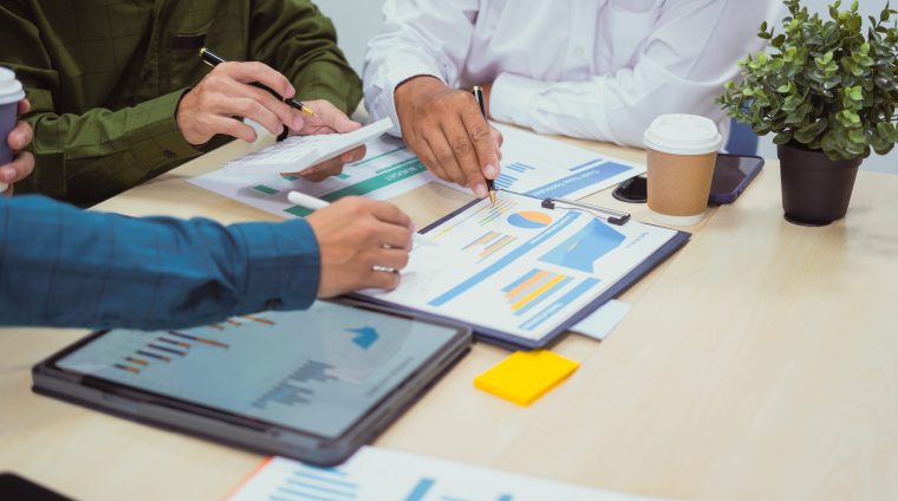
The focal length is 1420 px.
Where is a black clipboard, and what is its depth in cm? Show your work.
Pixel: (564, 325)
Endpoints: (353, 297), (687, 242)
Size in the image = √((687 − 353)² + (297 − 242)²) = 338 px
Actual size ≈ 25.7 cm
Distance from the camera = focal length × actual size ÷ size in the image = 1420 × 25.7 ÷ 338 = 108.0 cm
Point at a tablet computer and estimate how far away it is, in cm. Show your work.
Pixel: (266, 375)
Endpoints: (36, 385), (468, 346)
Size in the image = √((468 − 36)² + (385 − 346)²) = 434 px
Actual size ≈ 30.3 cm
Distance from the camera = focal length × actual size ÷ size in the image = 1420 × 30.3 ÷ 434 = 99.1 cm
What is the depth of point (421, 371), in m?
0.992
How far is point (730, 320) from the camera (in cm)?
107.9
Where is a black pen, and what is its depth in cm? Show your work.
Pixel: (483, 111)
Endpoints: (477, 85), (494, 203)
Size in the image = √((494 − 477)² + (203 − 85)²) = 119 px
Actual size ≈ 11.1 cm
Distance from the camera = focal length × actual size ÷ size in the image = 1420 × 11.1 ÷ 119 = 132.5 cm
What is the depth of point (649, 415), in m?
0.978
